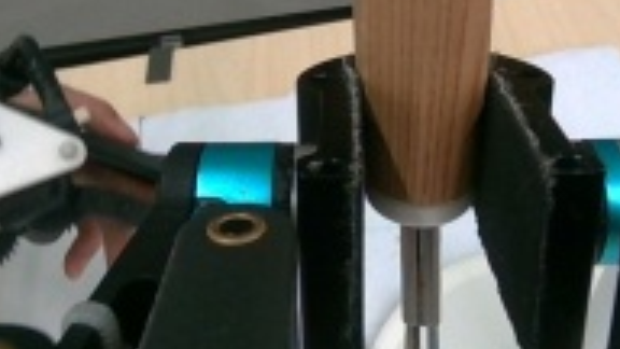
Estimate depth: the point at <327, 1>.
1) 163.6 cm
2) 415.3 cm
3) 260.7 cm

1) 163.6 cm

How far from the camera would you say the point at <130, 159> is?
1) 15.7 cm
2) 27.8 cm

2) 27.8 cm

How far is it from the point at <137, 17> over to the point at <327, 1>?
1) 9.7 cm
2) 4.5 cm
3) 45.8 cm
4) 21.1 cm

3) 45.8 cm

